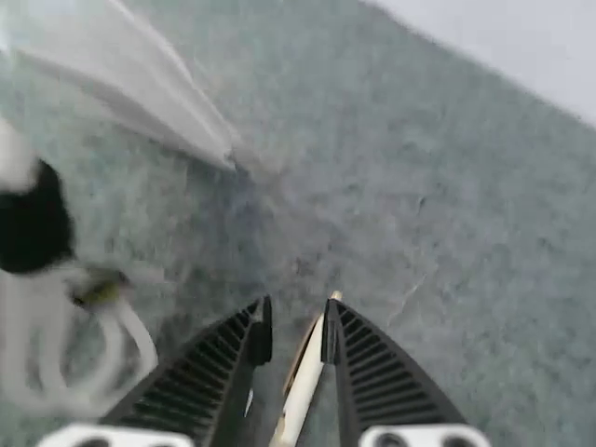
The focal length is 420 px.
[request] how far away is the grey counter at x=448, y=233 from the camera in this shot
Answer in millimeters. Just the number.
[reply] 253
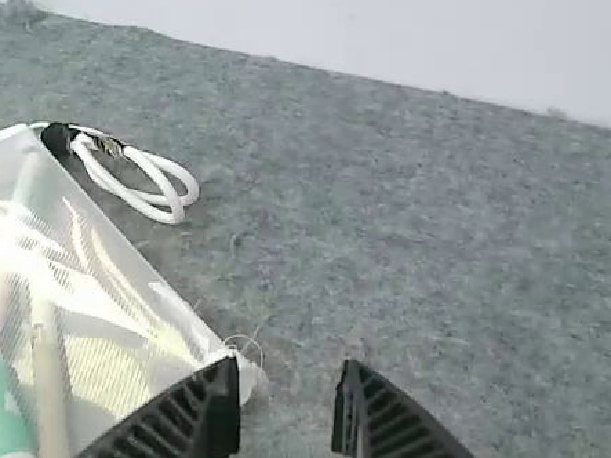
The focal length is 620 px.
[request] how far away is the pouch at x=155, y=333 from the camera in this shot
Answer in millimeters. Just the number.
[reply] 264
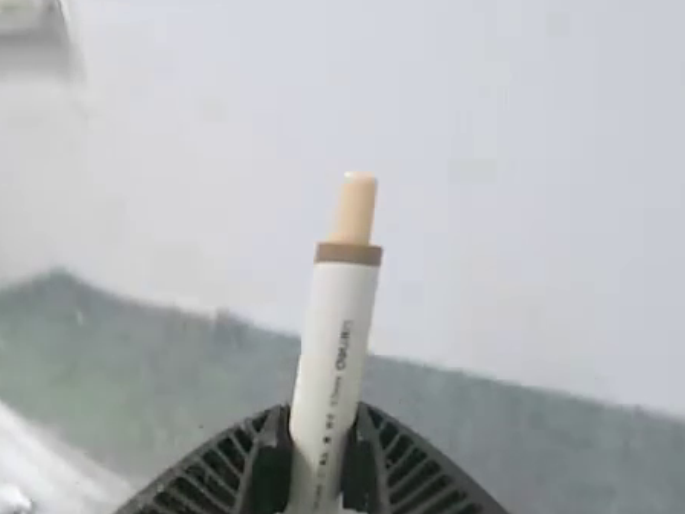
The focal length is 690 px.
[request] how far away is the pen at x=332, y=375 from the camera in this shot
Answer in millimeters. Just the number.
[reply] 123
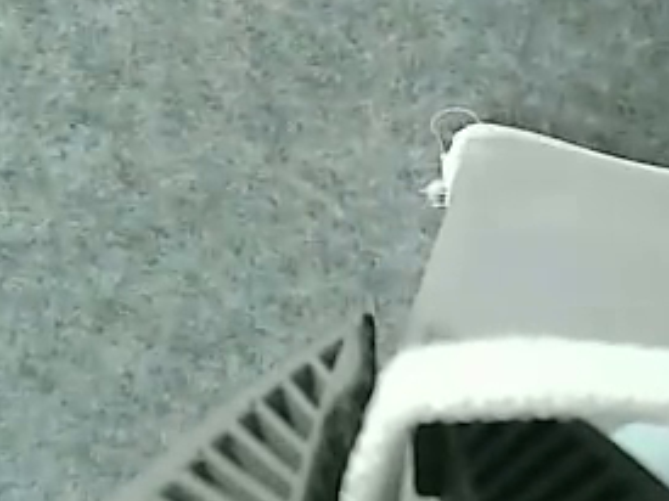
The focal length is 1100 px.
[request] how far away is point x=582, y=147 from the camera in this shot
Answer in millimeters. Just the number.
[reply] 274
